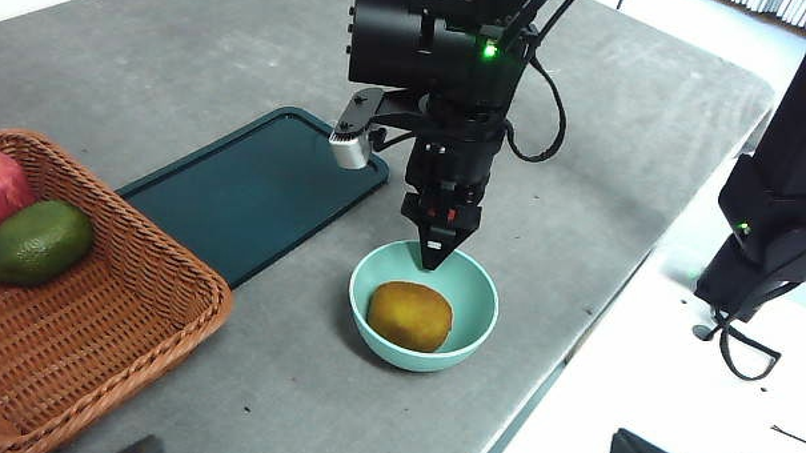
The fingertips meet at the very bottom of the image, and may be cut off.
1. does the green fruit at (43, 239) fall within 18 centimetres of gripper tips
A) No B) Yes
A
2. if the hand moves 20 centimetres straight ahead, does it still fall short of the bowl at (461, 279)
A) Yes B) No
A
3. How much lateral travel brings the tool tip in line with the wicker basket at (52, 355)?
A) left: 25 centimetres B) right: 25 centimetres
A
4. Which direction and how far sideways to align the fingertips with the bowl at (461, 279)?
A) right: 6 centimetres B) left: 6 centimetres
A
5. What distance separates the wicker basket at (52, 355) from the camera?
A) 45 centimetres B) 22 centimetres
A
